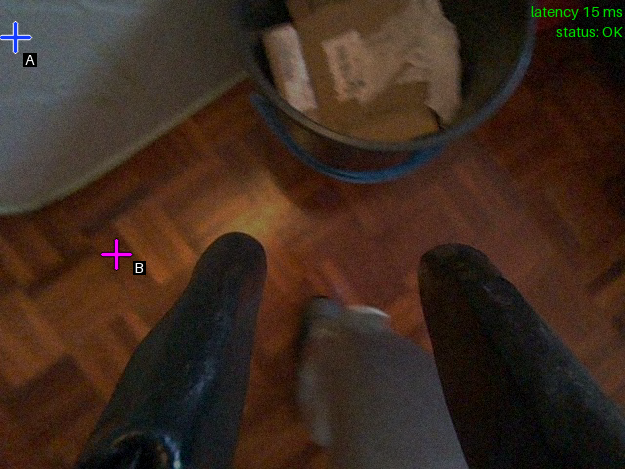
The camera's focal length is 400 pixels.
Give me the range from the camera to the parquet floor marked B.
Roughly 664 mm.
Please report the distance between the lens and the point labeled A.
Roughly 340 mm.
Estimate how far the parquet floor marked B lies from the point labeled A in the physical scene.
Roughly 390 mm.
